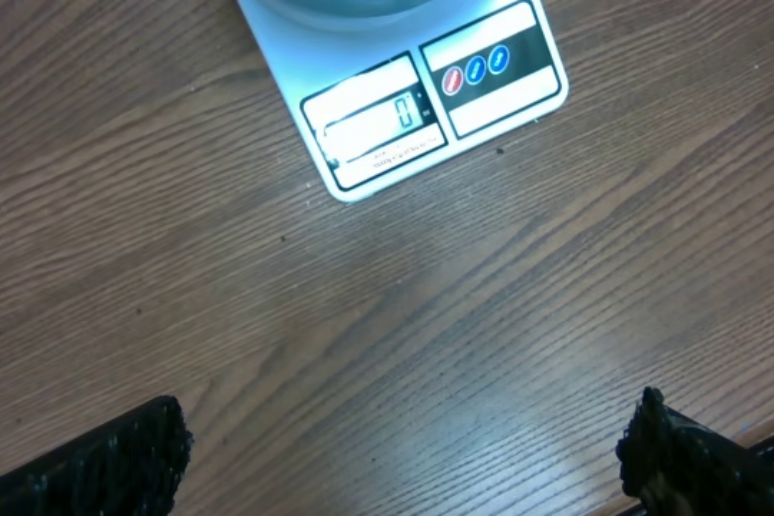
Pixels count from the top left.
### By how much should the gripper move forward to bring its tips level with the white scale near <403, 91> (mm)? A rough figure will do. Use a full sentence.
The axial distance from the jaws to the white scale near <403, 91> is 204 mm.

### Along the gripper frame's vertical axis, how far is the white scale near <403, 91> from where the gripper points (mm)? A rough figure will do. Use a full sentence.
Relative to where the jaws point in the wrist view, the white scale near <403, 91> is 42 mm up.

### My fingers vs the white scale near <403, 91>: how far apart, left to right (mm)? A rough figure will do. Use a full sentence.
Measured left/right from the fingertips, the white scale near <403, 91> sits 6 mm left.

